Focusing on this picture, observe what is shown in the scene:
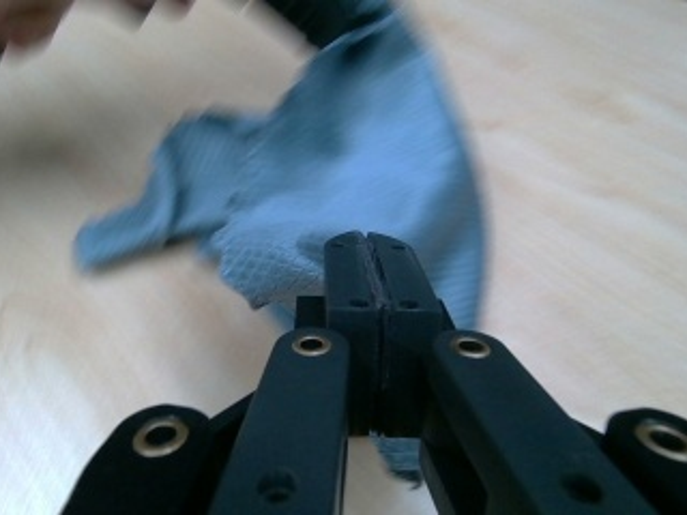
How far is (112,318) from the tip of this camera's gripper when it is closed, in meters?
0.105

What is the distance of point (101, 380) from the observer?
15.3cm

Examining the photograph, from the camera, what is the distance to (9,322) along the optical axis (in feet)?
0.535

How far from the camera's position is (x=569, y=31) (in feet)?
1.025

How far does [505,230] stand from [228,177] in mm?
122

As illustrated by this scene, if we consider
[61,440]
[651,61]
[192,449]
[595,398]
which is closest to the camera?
[192,449]

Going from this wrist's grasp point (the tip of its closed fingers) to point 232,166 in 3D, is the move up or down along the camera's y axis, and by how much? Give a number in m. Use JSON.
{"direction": "up", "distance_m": 0.046}

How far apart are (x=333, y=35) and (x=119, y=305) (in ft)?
0.421

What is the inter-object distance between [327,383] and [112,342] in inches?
5.02

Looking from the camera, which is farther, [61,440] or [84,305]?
[84,305]

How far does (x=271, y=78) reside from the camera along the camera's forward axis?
0.857 ft

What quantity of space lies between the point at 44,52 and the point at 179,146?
0.446 ft

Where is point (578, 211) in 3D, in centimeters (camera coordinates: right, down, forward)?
(10.6, -2.1, 21.4)

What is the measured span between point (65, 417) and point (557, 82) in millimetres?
293

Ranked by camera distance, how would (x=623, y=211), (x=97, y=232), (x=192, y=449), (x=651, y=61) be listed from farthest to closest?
(x=651, y=61)
(x=623, y=211)
(x=97, y=232)
(x=192, y=449)

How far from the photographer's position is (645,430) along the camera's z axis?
0.058 meters

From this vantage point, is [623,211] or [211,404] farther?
[623,211]

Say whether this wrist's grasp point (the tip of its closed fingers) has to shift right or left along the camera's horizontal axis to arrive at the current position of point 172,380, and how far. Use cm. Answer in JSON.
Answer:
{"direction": "left", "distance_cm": 6.2}

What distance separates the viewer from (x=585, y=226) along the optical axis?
20.9 cm

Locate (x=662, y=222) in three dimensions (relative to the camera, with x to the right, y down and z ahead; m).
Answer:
(0.143, -0.016, 0.213)

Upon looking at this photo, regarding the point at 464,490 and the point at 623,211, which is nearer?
the point at 464,490

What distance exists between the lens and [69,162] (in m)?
0.213

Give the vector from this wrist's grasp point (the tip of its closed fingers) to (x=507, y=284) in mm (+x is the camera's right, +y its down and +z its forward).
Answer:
(60, 4, 75)

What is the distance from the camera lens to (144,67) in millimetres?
261

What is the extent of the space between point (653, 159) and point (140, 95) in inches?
10.54

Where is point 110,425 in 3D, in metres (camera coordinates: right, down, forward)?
(-0.074, 0.053, 0.145)

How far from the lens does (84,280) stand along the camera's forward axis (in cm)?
17.6
